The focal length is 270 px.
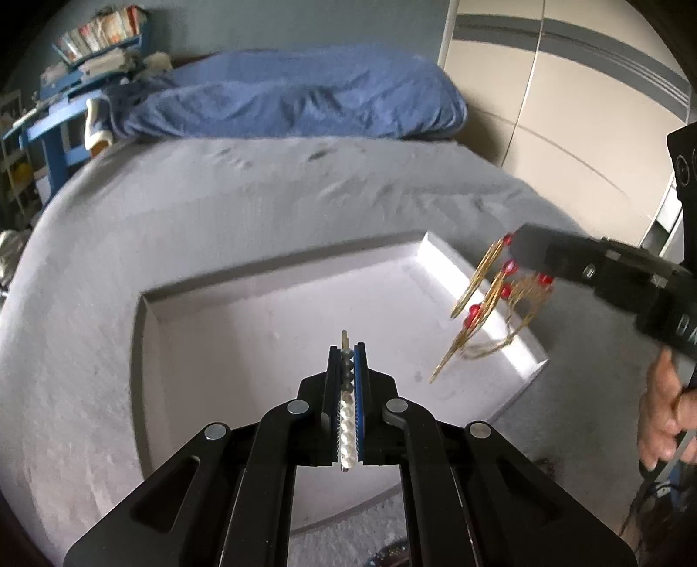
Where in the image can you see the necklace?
[488,305]

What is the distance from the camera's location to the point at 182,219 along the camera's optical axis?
31.1cm

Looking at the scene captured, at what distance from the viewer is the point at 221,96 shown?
633 millimetres

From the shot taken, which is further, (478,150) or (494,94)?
(478,150)

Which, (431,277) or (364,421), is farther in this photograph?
(431,277)

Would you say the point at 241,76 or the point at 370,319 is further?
the point at 241,76

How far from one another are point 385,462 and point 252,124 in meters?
0.892

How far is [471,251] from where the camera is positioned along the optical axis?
0.339 meters

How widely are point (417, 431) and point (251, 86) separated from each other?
0.975 metres

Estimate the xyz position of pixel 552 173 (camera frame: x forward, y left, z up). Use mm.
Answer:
(951, -1004, 563)

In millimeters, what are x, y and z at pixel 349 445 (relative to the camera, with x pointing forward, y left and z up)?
(75, 0, -50)

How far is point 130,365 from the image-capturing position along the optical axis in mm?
124

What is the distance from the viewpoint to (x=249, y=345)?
19.4cm

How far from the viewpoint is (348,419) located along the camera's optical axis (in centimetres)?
8.3

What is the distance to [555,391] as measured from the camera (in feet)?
0.624

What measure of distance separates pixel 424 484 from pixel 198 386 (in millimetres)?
172

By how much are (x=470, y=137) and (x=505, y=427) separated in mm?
1758

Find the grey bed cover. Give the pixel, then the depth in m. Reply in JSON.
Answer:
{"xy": [218, 210], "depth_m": 0.336}

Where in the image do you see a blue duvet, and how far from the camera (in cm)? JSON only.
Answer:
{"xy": [296, 96], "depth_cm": 69.4}

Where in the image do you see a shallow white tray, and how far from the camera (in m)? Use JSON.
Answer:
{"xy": [279, 288], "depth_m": 0.235}

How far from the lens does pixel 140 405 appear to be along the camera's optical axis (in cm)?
11.5
